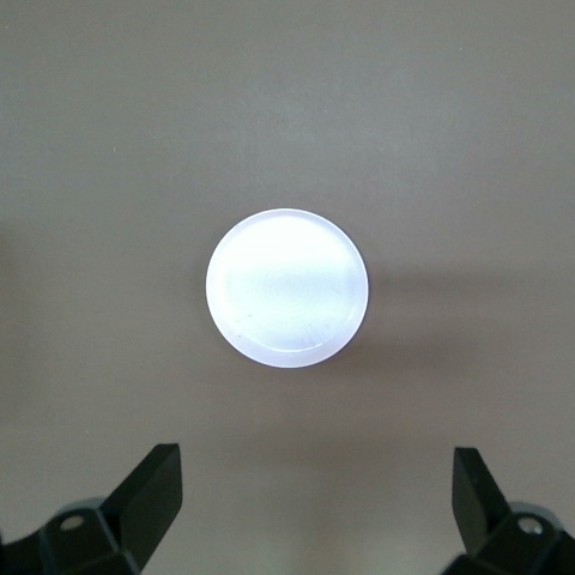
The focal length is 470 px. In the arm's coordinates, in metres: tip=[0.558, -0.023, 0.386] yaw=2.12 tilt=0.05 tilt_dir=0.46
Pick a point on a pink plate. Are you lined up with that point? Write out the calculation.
Pink plate: at (286, 289)
Going straight down, the gripper lands at: (340, 287)
Offset right in the picture: about -0.063 m
Offset up in the picture: about -0.002 m
Picture right, in the arm's axes = (cos(yaw), sin(yaw)) = (cos(2.12), sin(2.12)) = (-0.522, 0.853)
Picture up, in the arm's axes = (-sin(yaw), cos(yaw)) = (-0.853, -0.522)
Move = offset right * picture right + offset up * picture up = -0.063 * (-0.522, 0.853) + (-0.002) * (-0.853, -0.522) = (0.035, -0.053) m
Goal = tip + move = (0.558, -0.023) + (0.035, -0.053) = (0.593, -0.076) m
Distance to move = sqrt(0.035^2 + (-0.053)^2) = 0.064 m
Lined up (within 0.02 m)? 0.064 >= 0.02, so no
